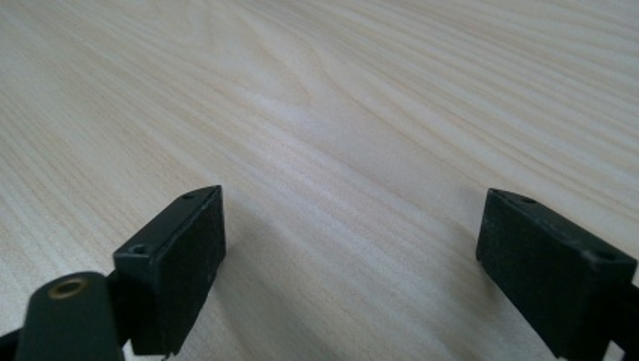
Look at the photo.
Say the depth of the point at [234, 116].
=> 13.1 cm
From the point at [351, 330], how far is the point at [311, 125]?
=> 7.5 cm
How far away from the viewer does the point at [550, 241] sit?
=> 6.5 cm
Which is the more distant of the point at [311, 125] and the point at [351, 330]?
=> the point at [311, 125]
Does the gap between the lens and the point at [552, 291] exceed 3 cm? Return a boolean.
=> true
